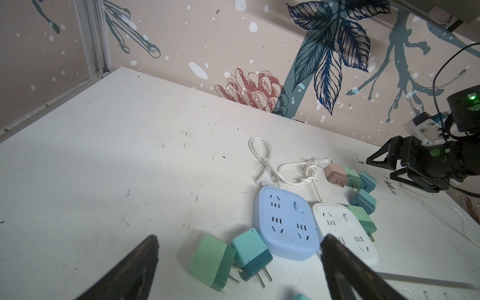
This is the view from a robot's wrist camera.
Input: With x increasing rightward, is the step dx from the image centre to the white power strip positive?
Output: Yes.
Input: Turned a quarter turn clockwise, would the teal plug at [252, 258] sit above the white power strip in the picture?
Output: Yes.
